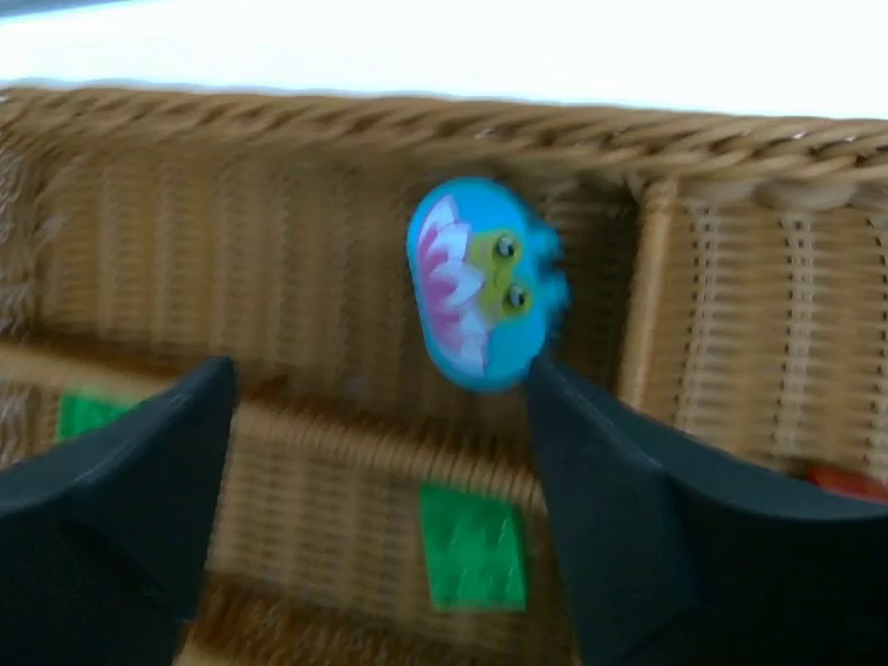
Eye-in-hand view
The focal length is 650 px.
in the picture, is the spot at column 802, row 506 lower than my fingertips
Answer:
yes
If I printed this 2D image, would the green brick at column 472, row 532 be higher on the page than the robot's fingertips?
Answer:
no
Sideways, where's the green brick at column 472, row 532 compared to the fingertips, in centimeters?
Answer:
3 to the right
